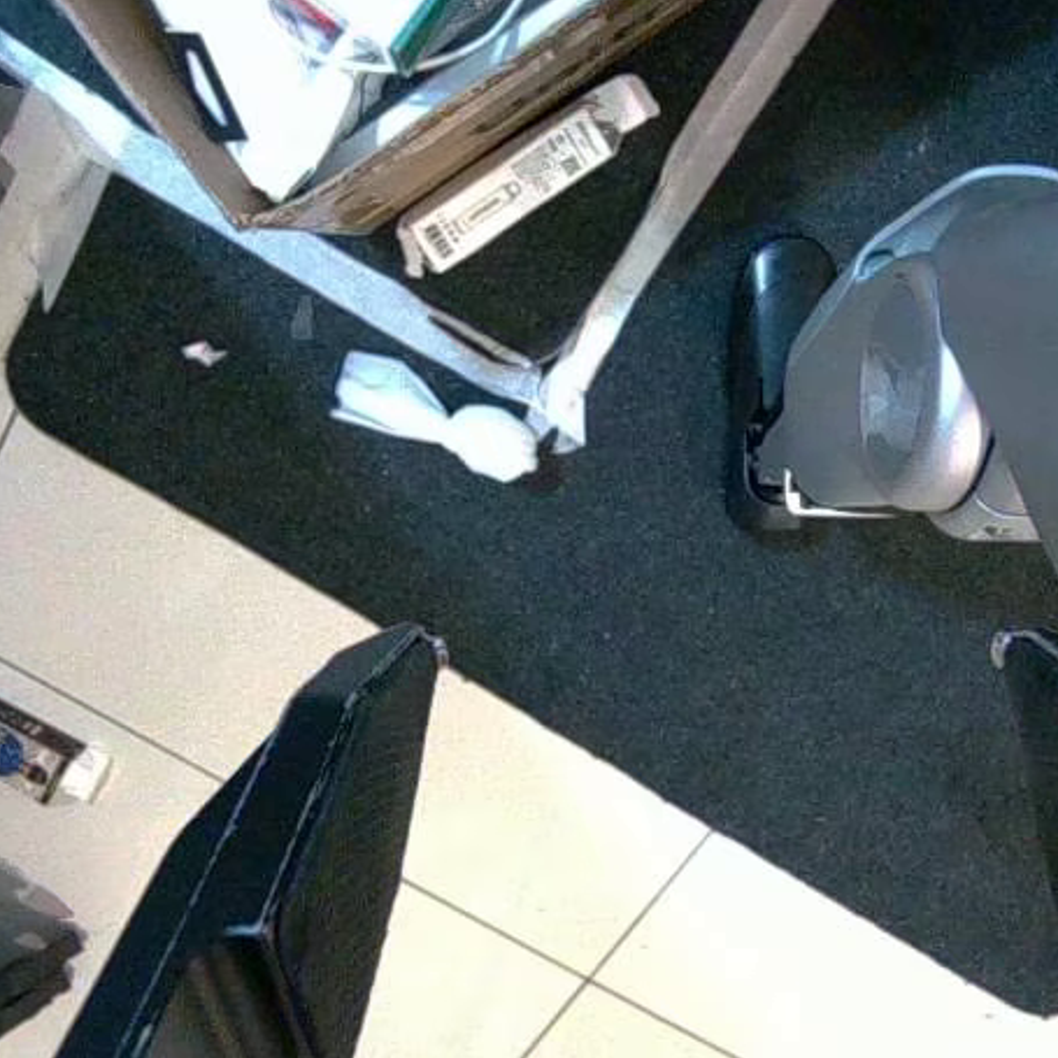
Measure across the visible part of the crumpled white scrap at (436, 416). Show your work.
True span: about 13.9 cm
Edge pixels: (339, 379), (535, 454)
Span in the image = sqrt((535 - 339)^2 + (454 - 379)^2) = 210 px
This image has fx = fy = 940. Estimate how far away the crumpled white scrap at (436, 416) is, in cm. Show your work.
Depth = focal length * true span / span in the image = 940 * 13.9 / 210 = 62.2 cm
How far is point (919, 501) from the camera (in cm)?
26.9
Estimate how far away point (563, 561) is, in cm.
66.0
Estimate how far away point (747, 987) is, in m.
0.784
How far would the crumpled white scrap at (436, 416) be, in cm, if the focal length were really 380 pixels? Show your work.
Depth = focal length * true span / span in the image = 380 * 13.9 / 210 = 25.2 cm
